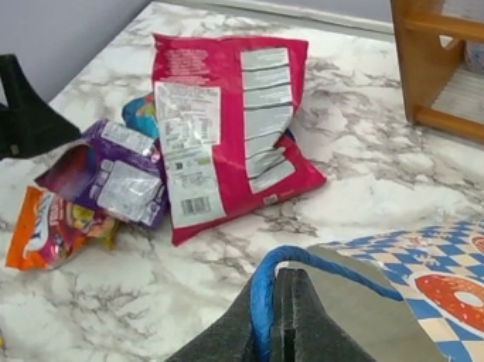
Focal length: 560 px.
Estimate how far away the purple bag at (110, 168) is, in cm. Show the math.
Actual size ≈ 13.2 cm
Edges: (64, 152), (165, 187)
Apparent size = √((165 - 64)² + (187 - 152)²) = 107 px
Distance from the camera = focal length · actual size / apparent size = 560 · 13.2 / 107 = 69.1 cm
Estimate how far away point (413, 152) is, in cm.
66.0
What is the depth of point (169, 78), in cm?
67.4
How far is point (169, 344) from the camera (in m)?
0.586
